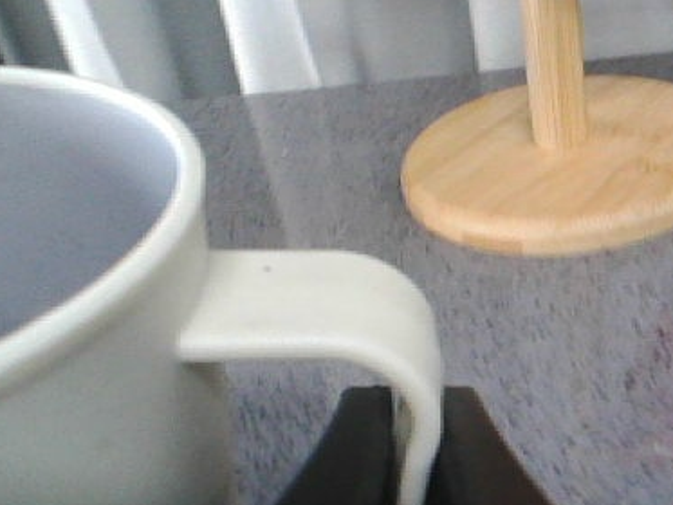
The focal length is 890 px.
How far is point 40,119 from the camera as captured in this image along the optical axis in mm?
110

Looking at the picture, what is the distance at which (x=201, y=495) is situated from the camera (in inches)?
3.70

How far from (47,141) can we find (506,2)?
37.8cm

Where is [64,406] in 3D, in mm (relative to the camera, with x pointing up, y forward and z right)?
(-12, 72, -21)

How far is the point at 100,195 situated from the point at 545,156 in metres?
0.253

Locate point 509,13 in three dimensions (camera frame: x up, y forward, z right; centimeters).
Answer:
(12.4, 45.2, 8.9)

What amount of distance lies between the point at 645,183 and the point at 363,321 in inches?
9.64

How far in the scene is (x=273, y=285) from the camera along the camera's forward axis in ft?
0.298

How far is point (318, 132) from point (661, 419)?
24.8cm

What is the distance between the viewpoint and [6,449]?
0.226 ft

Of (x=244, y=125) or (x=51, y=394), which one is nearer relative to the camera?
(x=51, y=394)

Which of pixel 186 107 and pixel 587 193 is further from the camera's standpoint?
pixel 186 107

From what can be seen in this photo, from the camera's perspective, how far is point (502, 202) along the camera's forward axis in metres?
0.315

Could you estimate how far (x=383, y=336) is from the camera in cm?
8.7

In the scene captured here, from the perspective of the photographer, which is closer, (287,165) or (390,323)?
(390,323)

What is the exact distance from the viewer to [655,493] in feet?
0.679

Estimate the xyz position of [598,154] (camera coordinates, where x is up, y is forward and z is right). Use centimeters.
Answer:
(3.7, 33.1, 9.9)

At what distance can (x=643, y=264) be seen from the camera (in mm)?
284

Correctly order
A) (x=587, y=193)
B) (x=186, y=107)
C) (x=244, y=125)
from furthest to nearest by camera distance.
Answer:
(x=186, y=107) > (x=244, y=125) > (x=587, y=193)

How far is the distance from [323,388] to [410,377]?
18.2cm

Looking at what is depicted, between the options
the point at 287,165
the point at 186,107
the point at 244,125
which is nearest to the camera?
the point at 287,165

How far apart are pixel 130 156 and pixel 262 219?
264mm

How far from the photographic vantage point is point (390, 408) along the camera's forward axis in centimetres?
10.4
